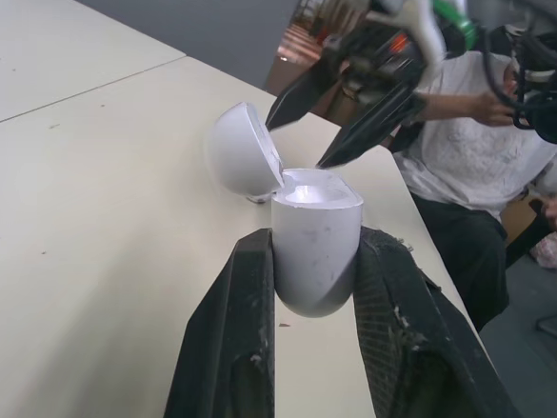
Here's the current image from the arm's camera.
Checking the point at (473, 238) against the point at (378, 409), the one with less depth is the point at (378, 409).
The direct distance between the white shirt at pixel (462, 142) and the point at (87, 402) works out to 104 cm.
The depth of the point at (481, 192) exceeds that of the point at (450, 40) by 76 cm.
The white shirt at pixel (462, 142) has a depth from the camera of 99 cm.
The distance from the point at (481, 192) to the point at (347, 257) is 106 cm.
